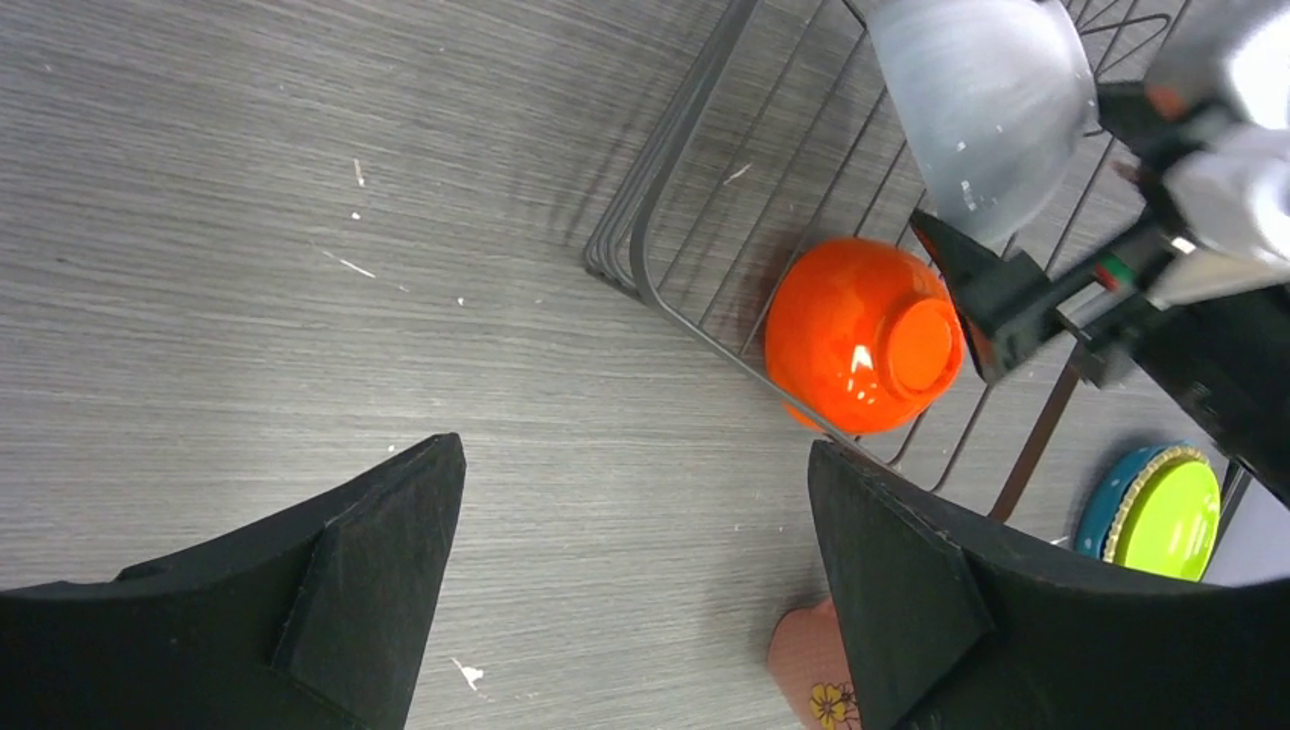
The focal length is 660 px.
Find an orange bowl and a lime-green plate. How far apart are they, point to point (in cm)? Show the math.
Orange bowl: pixel (861, 323), depth ≈ 31.7 cm
Lime-green plate: pixel (1170, 520), depth ≈ 56.2 cm
Gap in the image plane ≈ 38.3 cm
Depth gap = 56.2 − 31.7 = 24.5 cm
Total distance = √(gap in the image plane² + depth gap²) = √(38.3² + 24.5²) = 45.5 cm
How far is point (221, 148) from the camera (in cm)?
24.8
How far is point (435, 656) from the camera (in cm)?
32.2
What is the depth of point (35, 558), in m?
0.24
